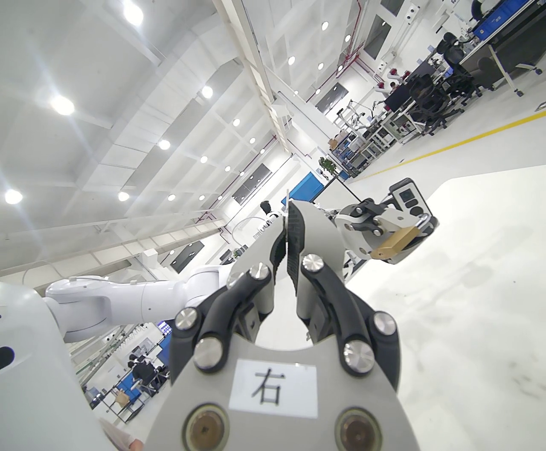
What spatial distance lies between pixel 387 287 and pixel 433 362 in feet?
0.693

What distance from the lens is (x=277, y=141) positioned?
6868 mm

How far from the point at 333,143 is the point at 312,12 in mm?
2774

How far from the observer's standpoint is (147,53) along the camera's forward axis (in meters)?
2.667

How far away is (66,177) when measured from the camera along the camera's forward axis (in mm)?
3093

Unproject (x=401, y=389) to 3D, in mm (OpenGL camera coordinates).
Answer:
(174, -247, -272)

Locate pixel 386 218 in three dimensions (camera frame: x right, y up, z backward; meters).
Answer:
(0.129, -0.004, -0.242)

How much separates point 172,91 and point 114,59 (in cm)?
94.9

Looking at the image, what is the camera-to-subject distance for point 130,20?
224.3 cm

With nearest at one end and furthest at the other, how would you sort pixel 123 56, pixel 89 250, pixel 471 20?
1. pixel 471 20
2. pixel 123 56
3. pixel 89 250

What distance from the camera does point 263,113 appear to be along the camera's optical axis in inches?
239.62

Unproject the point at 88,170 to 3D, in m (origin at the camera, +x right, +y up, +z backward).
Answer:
(-3.202, 0.733, -3.237)

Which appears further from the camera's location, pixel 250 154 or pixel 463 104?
pixel 250 154

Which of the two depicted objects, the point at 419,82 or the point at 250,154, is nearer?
the point at 419,82

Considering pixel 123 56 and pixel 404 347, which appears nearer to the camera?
pixel 404 347

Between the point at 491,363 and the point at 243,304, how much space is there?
0.312m

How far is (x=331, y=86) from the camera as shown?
6.247 m

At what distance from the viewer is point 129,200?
4562 mm

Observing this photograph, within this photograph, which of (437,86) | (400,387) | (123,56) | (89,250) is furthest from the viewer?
(89,250)

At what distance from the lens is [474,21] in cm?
202.2

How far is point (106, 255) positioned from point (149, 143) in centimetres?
293.9

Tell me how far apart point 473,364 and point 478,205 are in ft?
1.058

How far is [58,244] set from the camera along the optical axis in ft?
12.194
